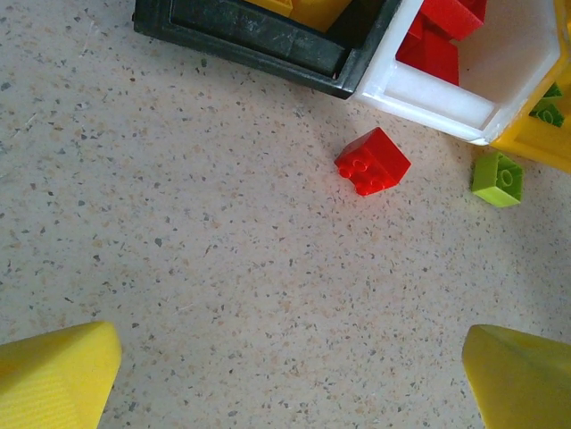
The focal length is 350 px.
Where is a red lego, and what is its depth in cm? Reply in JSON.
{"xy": [371, 161], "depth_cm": 20.1}
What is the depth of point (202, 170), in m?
0.187
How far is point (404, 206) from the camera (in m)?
0.244
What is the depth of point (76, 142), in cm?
16.3
